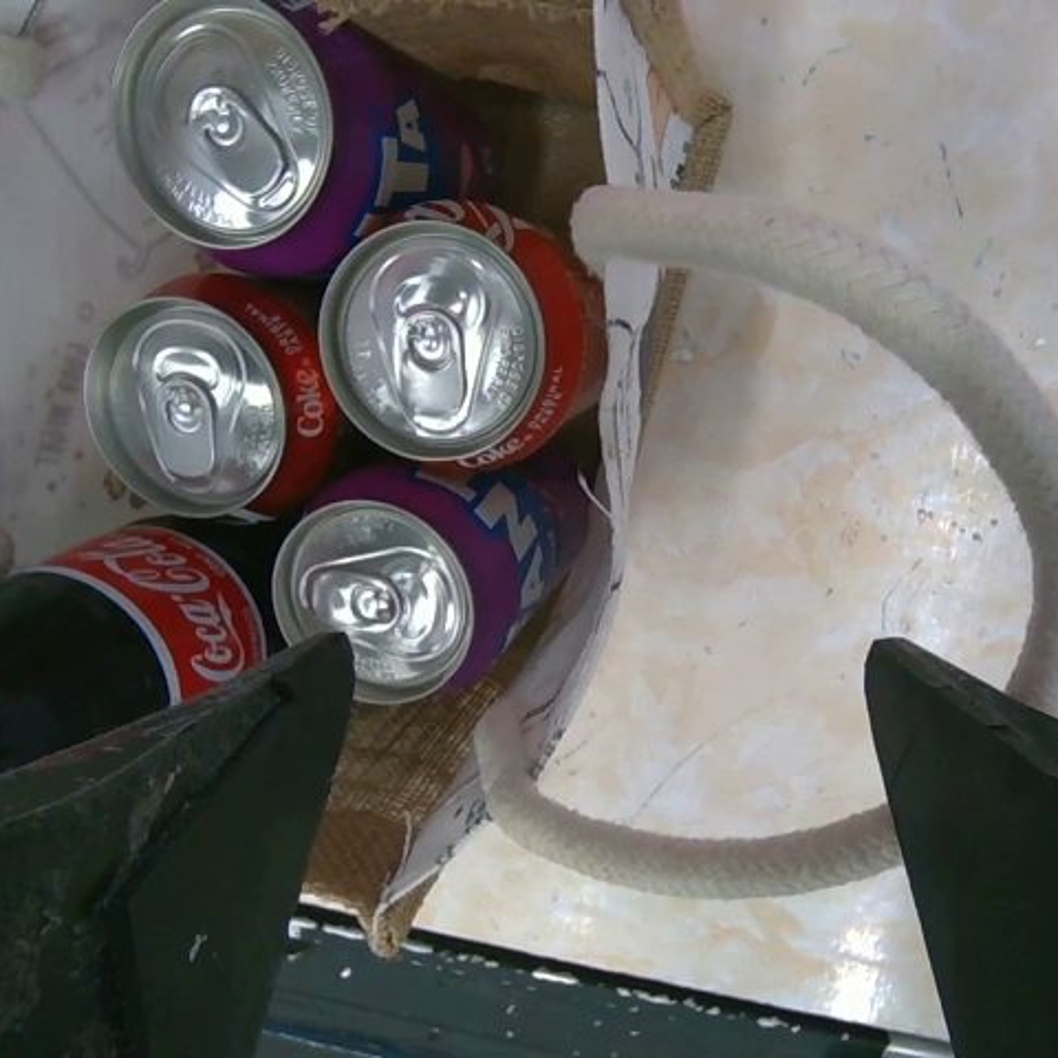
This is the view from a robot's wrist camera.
The estimated width of the red can seen at column 208, row 397 is 6.1 centimetres.
The camera depth at the purple soda can seen at column 276, row 137 is 19.0 centimetres.
